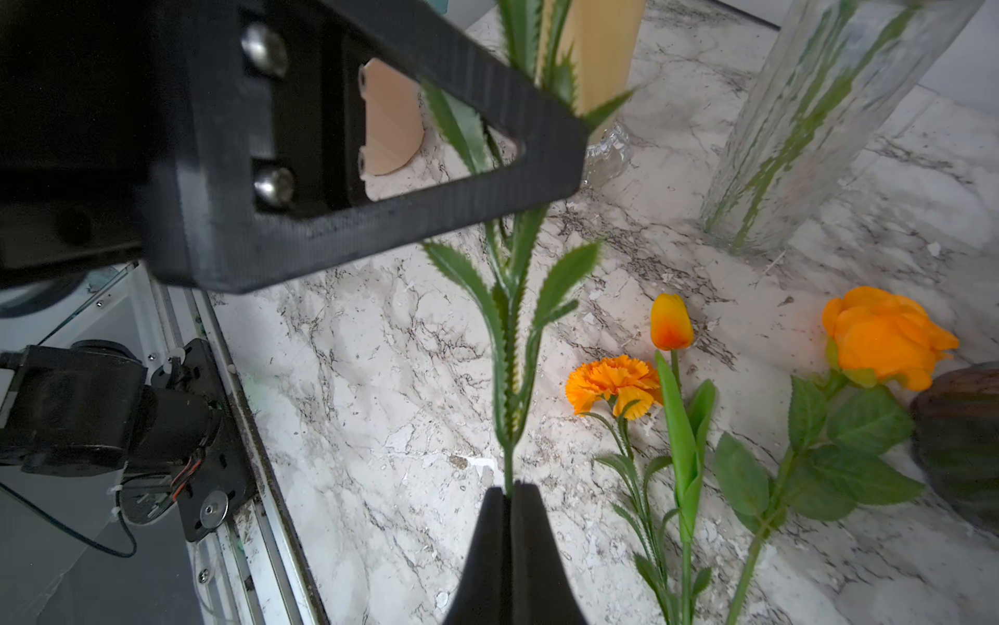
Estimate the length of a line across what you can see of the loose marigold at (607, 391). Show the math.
Physical span ≈ 6.9 cm
Opposite edges: (567, 398), (659, 382)
Span in the image = sqrt((659 - 567)^2 + (398 - 382)^2) = 93 px
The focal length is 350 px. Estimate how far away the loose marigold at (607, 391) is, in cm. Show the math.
Depth = focal length * physical span / span in the image = 350 * 6.9 / 93 = 26.0 cm
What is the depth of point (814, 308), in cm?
28.7
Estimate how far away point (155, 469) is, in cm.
32.8
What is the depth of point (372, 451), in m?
0.328
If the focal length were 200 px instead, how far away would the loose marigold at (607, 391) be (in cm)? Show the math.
Depth = focal length * physical span / span in the image = 200 * 6.9 / 93 = 14.8 cm
